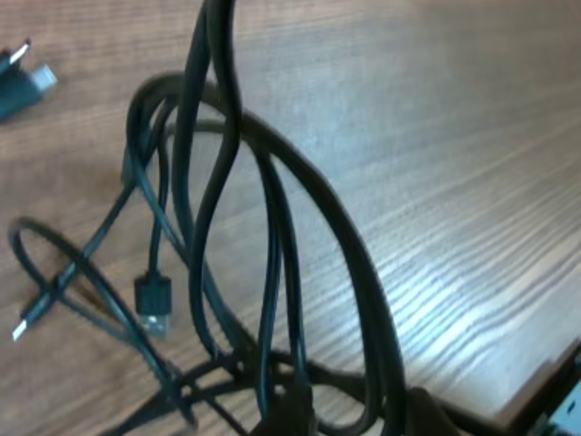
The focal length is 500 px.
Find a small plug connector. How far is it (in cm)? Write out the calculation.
Pixel: (152, 286)
Endpoints: (153, 273), (153, 334)
Apparent size = 334 - 273 = 61 px
Physical size ≈ 2.8 cm
Distance from the camera = focal length * physical size / apparent size = 500 * 2.8 / 61 = 23.0 cm
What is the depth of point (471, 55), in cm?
36.5
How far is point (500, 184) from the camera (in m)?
0.399
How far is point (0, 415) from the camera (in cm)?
18.9
